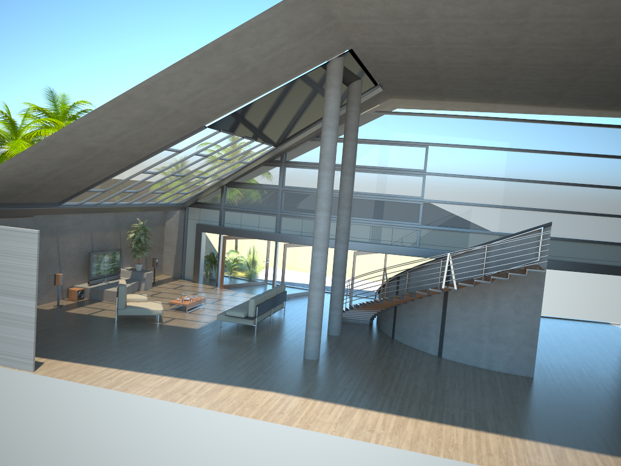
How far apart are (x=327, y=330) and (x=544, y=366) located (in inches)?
220

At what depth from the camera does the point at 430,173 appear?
17772mm

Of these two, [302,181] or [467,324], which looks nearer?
[467,324]

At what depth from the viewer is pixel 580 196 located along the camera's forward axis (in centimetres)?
1731

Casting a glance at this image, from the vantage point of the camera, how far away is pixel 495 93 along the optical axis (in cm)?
1554

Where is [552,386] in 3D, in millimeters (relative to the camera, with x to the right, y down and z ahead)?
(5385, 3426, 11984)

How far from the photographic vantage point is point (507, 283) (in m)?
12.6

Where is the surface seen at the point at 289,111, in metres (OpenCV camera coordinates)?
(-0.56, -3.26, 14.42)

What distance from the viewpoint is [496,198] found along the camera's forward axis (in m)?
17.6

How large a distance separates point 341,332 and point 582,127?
10165mm

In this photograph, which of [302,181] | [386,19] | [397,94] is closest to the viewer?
[386,19]

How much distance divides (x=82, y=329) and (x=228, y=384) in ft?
16.7

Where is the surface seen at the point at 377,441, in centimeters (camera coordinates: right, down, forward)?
(108, 336, 867)

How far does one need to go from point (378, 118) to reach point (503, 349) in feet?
29.0

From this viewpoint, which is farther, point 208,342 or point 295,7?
point 208,342

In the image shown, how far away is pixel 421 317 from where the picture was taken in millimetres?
13945

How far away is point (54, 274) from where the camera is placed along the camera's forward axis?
52.3 ft

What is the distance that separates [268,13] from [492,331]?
28.6 feet

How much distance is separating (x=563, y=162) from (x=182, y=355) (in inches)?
519

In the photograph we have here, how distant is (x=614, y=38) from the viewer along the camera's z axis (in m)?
9.81

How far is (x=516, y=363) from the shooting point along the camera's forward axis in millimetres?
12573

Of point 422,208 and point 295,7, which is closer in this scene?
point 295,7

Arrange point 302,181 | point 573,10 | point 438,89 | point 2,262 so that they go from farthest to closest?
point 302,181 > point 438,89 > point 2,262 > point 573,10
